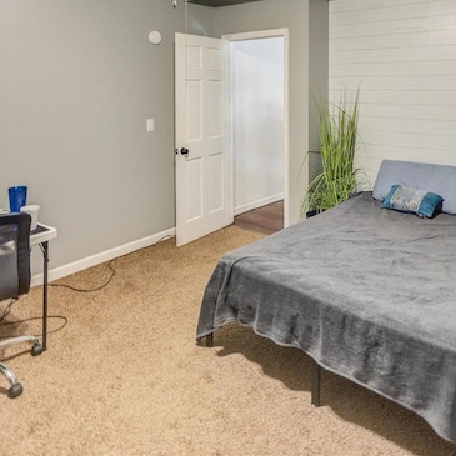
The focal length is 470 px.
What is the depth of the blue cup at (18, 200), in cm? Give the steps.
Edge pixels: (17, 185), (17, 212)
Physical size ≈ 17.1 cm
Size in the image = 212 - 185 = 27 px
Distance = focal length · physical size / size in the image = 470 · 17.1 / 27 = 297.7 cm
